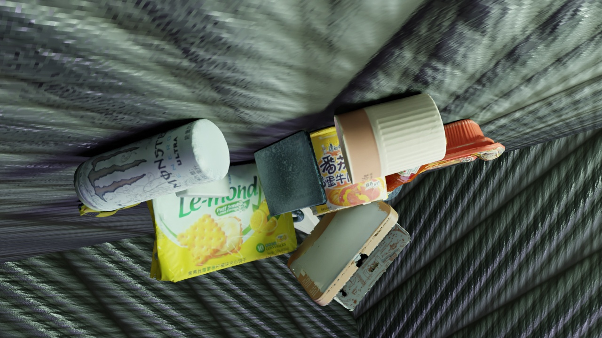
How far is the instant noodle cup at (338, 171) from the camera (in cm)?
61.7
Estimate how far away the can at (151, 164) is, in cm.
41.5
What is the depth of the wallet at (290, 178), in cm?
58.4
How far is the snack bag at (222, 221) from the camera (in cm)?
68.7
